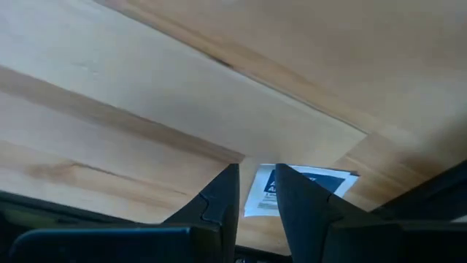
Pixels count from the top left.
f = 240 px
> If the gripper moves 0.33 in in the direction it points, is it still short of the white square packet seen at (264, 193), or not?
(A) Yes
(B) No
A
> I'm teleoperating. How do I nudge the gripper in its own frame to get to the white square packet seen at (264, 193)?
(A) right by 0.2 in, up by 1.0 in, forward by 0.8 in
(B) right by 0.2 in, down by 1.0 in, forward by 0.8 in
B
